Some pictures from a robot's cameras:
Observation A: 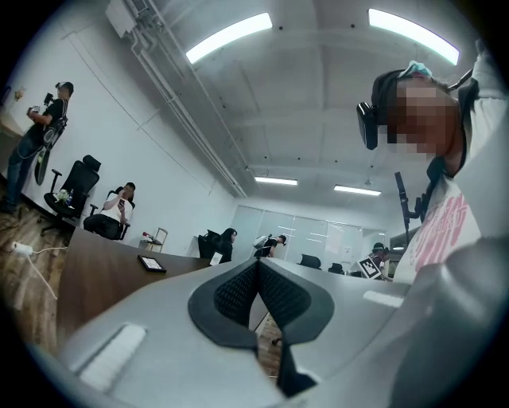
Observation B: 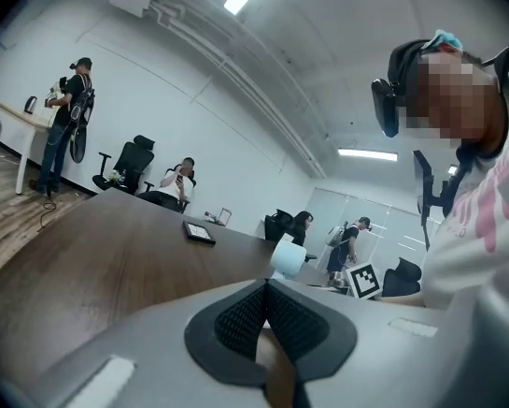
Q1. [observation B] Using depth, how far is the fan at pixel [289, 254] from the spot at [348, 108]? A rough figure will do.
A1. ~12 feet

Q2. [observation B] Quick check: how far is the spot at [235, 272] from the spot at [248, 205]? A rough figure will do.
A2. Around 9 feet.

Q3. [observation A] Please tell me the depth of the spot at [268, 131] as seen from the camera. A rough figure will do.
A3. It's about 9 feet away.

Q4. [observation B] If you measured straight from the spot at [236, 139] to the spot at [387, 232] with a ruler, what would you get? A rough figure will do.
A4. roughly 12 feet

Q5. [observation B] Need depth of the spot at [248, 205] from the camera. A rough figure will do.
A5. 11 feet from the camera.

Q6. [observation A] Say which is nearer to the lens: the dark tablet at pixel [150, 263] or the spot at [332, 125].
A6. The dark tablet at pixel [150, 263], I think.

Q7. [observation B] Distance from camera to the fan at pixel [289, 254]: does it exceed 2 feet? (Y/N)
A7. N

